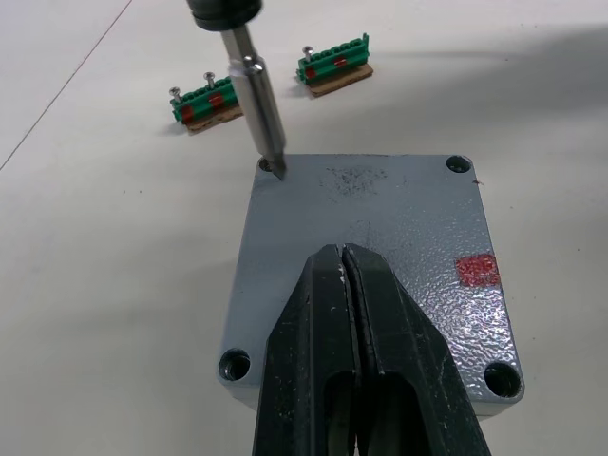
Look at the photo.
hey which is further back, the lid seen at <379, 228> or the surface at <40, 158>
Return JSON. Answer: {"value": "surface at <40, 158>"}
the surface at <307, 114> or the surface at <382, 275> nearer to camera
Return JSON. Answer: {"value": "surface at <382, 275>"}
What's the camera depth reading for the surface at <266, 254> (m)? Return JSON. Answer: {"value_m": 0.103}
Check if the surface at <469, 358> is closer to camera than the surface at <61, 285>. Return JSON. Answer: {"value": true}
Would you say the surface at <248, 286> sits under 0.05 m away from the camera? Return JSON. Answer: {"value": false}
